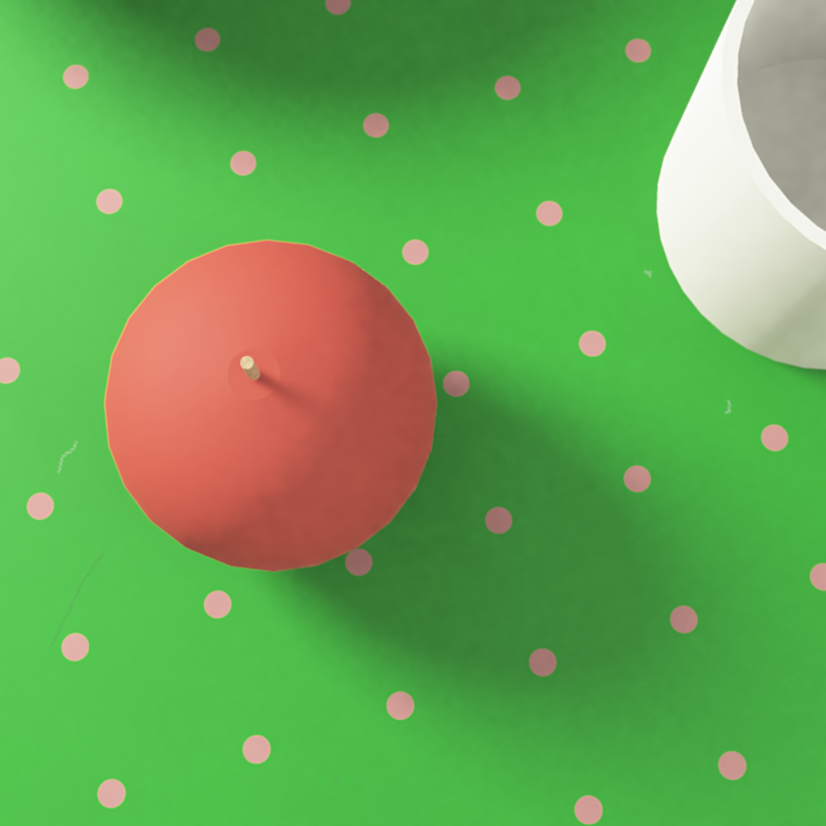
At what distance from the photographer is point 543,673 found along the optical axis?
0.318 m

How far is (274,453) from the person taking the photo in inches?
10.39

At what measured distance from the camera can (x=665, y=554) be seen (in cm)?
32.3

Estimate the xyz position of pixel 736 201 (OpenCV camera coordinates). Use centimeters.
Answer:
(6.5, -4.3, 27.4)

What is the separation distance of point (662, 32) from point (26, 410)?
18.6 centimetres

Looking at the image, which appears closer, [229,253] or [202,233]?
[229,253]

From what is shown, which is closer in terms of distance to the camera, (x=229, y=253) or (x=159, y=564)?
(x=229, y=253)

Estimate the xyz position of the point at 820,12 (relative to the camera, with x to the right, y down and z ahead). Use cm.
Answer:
(9.5, -9.3, 31.6)

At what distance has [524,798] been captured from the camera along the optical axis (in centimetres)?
31.3

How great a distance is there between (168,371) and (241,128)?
0.326 feet

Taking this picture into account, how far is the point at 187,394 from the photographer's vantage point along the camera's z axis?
266 millimetres

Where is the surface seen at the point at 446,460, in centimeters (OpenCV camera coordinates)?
(0.8, 1.1, 32.8)

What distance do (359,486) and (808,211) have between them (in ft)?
0.460

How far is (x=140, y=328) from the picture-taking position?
0.277 meters

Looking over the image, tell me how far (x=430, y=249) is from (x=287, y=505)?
96 millimetres

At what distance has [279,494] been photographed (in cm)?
26.7

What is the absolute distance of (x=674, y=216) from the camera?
0.320 metres

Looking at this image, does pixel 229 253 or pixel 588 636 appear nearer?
pixel 229 253

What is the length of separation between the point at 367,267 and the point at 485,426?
0.162 feet

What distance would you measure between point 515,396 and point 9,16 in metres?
0.164

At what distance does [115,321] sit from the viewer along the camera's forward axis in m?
0.335
